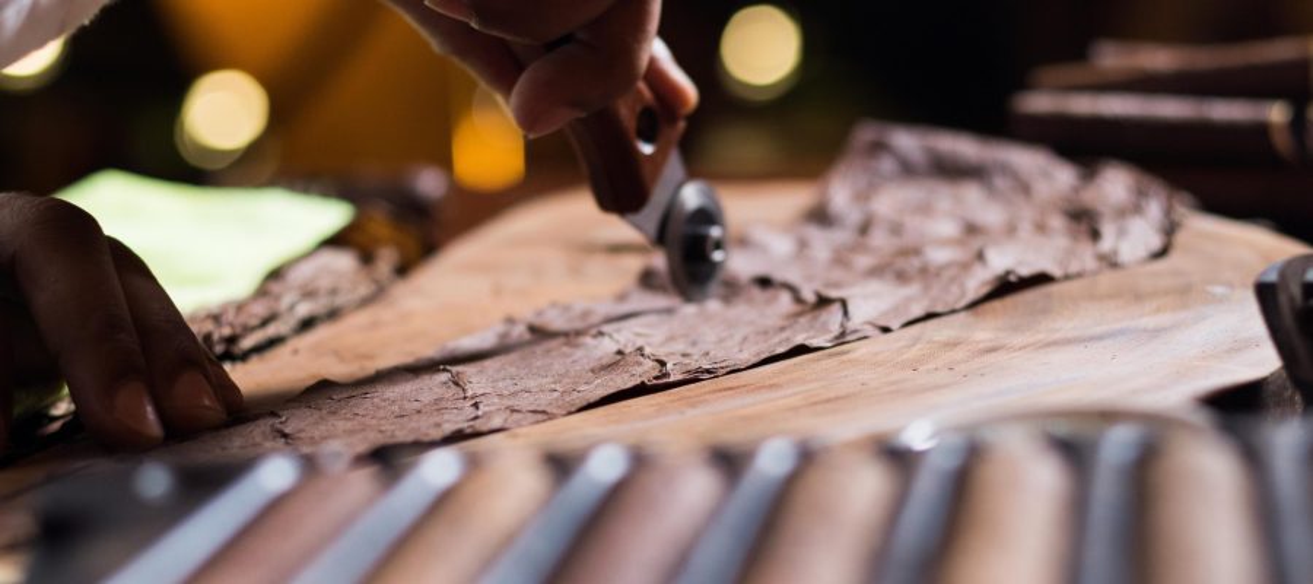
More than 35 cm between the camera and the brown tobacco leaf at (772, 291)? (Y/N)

Y

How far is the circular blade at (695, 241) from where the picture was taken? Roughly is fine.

67 cm

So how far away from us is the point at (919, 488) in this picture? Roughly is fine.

43 cm

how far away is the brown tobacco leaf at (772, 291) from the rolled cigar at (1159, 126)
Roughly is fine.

43 cm

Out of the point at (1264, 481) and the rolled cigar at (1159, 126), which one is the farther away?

the rolled cigar at (1159, 126)

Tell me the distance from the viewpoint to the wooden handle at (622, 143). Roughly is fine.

63 cm

